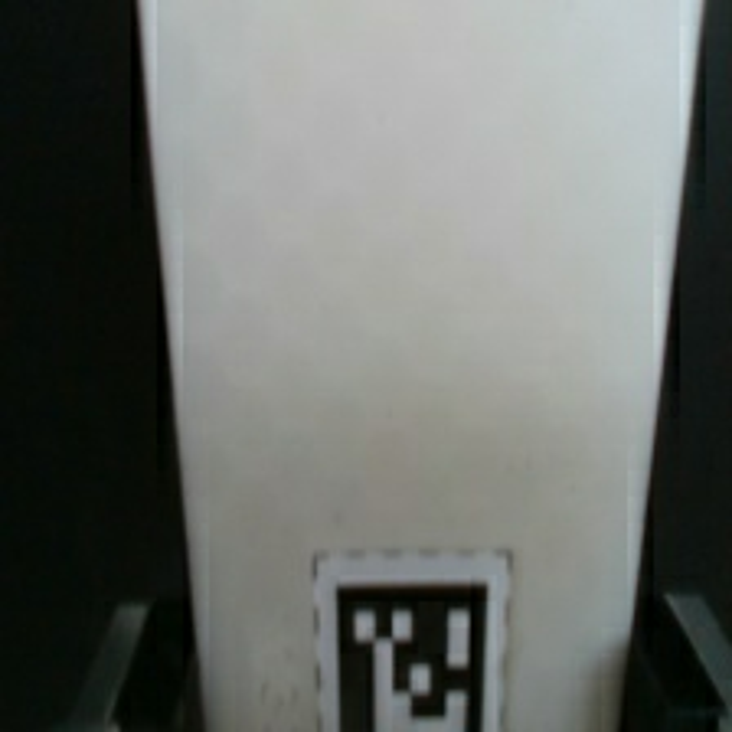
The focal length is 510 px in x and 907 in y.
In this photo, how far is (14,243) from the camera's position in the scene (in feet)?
0.713

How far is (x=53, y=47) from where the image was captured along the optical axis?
20.2 cm

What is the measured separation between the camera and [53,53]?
0.665ft

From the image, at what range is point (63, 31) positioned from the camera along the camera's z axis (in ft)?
0.659

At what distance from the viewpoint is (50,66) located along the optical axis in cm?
20.4
